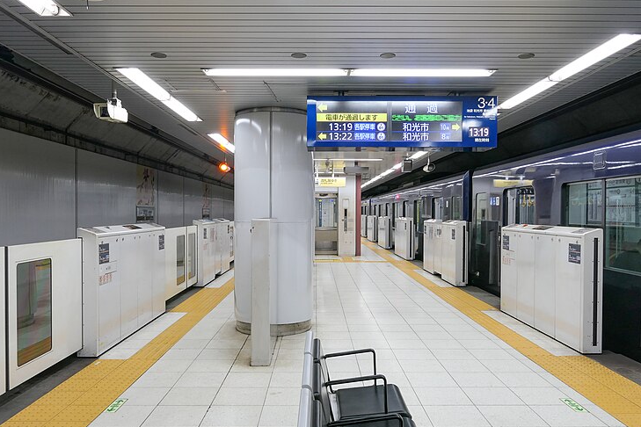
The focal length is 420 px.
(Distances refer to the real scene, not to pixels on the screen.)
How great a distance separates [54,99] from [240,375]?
4.29m

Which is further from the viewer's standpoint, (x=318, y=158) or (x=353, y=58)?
(x=318, y=158)

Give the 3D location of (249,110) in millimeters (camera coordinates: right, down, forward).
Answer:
(-1009, -1463, 5925)

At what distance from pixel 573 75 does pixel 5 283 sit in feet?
20.0

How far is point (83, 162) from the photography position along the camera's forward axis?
6.62m

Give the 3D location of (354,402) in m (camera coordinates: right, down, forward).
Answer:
(0.23, 1.29, 2.84)

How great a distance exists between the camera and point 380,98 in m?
4.98

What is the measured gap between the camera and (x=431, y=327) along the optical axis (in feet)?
20.2

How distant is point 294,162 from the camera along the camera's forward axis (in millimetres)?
5842

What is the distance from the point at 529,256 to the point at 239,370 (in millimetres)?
4436

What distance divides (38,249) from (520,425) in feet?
15.2

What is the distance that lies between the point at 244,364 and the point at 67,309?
200 centimetres

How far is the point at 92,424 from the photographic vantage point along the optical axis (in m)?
3.27

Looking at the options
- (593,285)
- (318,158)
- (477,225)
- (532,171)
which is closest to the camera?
(593,285)

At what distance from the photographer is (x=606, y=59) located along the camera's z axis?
4.18 meters

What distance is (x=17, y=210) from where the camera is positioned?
5.04 metres

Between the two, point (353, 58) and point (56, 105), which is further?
point (56, 105)

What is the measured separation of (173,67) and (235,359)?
3283 mm

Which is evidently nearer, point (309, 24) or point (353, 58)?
point (309, 24)

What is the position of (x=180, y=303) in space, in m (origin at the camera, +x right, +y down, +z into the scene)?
(-2.65, 1.71, 7.88)

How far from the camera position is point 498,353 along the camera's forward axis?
16.4 feet

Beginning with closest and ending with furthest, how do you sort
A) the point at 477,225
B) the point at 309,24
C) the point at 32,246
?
1. the point at 309,24
2. the point at 32,246
3. the point at 477,225

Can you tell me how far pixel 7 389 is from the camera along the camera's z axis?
364cm
